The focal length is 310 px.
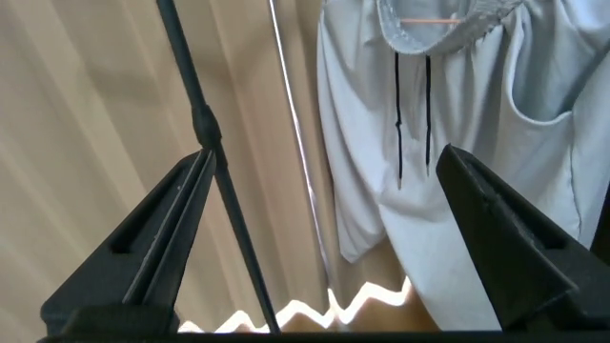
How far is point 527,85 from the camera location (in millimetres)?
301

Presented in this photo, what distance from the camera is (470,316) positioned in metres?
0.489

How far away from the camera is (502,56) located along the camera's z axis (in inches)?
12.00

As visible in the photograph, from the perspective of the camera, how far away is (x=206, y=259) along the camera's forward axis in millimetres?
788

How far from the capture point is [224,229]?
2.421ft

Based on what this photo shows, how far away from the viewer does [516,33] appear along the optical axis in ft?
0.890

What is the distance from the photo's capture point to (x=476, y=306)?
0.476 metres

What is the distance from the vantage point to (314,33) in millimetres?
649
